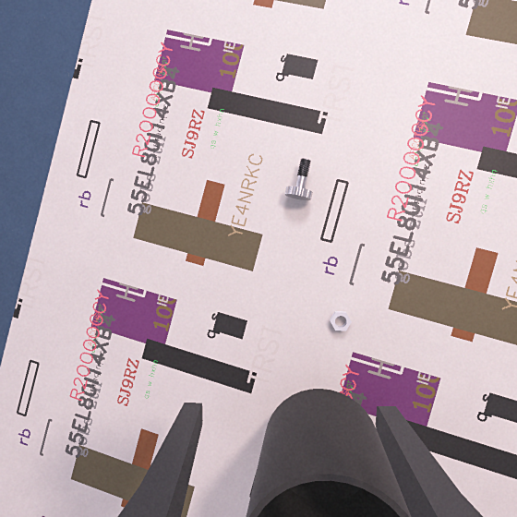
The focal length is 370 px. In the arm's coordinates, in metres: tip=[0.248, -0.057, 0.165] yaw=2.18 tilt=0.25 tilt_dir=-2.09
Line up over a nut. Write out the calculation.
Nut: pixel (344, 325)
Going straight down, the gripper lands at: (296, 341)
Offset right in the image ≈ 0.034 m
Offset up in the image ≈ 0.014 m
Image right, in the arm's axes = (cos(yaw), sin(yaw)) = (cos(2.18), sin(2.18)) = (-0.572, 0.820)
Image up, in the arm's axes = (-sin(yaw), cos(yaw)) = (-0.820, -0.572)
Move = offset right * image right + offset up * image up = 0.034 * (-0.572, 0.820) + 0.014 * (-0.820, -0.572) = (-0.031, 0.020) m
Target = tip + move = (0.248, -0.057) + (-0.031, 0.020) = (0.217, -0.037) m
Distance to move = sqrt((-0.031)^2 + 0.020^2) = 0.037 m
Lined up already (within 0.02 m)? 0.037 >= 0.02, so no
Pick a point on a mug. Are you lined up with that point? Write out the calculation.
Mug: pixel (324, 451)
Going straight down, the gripper lands at: (296, 341)
Offset right in the image ≈ 0.017 m
Offset up in the image ≈ -0.034 m
Image right, in the arm's axes = (cos(yaw), sin(yaw)) = (cos(2.18), sin(2.18)) = (-0.572, 0.820)
Image up, in the arm's axes = (-sin(yaw), cos(yaw)) = (-0.820, -0.572)
Move = offset right * image right + offset up * image up = 0.017 * (-0.572, 0.820) + (-0.034) * (-0.820, -0.572) = (0.018, 0.033) m
Target = tip + move = (0.248, -0.057) + (0.018, 0.033) = (0.266, -0.024) m
Distance to move = sqrt(0.018^2 + 0.033^2) = 0.038 m
Lined up (within 0.02 m)? 0.038 >= 0.02, so no
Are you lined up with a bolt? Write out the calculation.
Bolt: pixel (300, 183)
Going straight down, the gripper lands at: (296, 341)
Offset right in the image ≈ 0.002 m
Offset up in the image ≈ 0.115 m
Image right, in the arm's axes = (cos(yaw), sin(yaw)) = (cos(2.18), sin(2.18)) = (-0.572, 0.820)
Image up, in the arm's axes = (-sin(yaw), cos(yaw)) = (-0.820, -0.572)
Move = offset right * image right + offset up * image up = 0.002 * (-0.572, 0.820) + 0.115 * (-0.820, -0.572) = (-0.095, -0.064) m
Target = tip + move = (0.248, -0.057) + (-0.095, -0.064) = (0.153, -0.121) m
Distance to move = sqrt((-0.095)^2 + (-0.064)^2) = 0.115 m
Lined up (within 0.02 m)? 0.115 >= 0.02, so no
